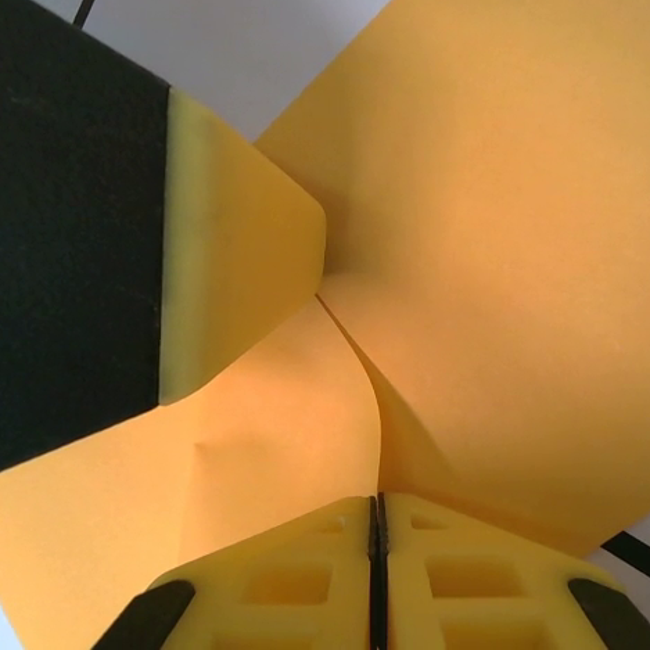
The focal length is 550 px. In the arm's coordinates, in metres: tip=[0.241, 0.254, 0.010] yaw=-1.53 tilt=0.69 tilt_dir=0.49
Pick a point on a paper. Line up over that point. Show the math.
Paper: at (549, 262)
Going straight down, the gripper lands at: (384, 522)
Gap right in the image ≈ 0.031 m
Gap up in the image ≈ 0.043 m
Image right, in the arm's axes = (cos(yaw), sin(yaw)) = (cos(-1.53), sin(-1.53)) = (0.041, -0.999)
Image up, in the arm's axes = (-sin(yaw), cos(yaw)) = (0.999, 0.041)
Move = gap right * image right + gap up * image up = 0.031 * (0.041, -0.999) + 0.043 * (0.999, 0.041) = (0.044, -0.029) m
New position = tip + move = (0.241, 0.254) + (0.044, -0.029) = (0.285, 0.225) m
Distance to move = sqrt(0.044^2 + (-0.029)^2) = 0.053 m
Lined up before the move (within 0.02 m)? 0.053 >= 0.02, so no
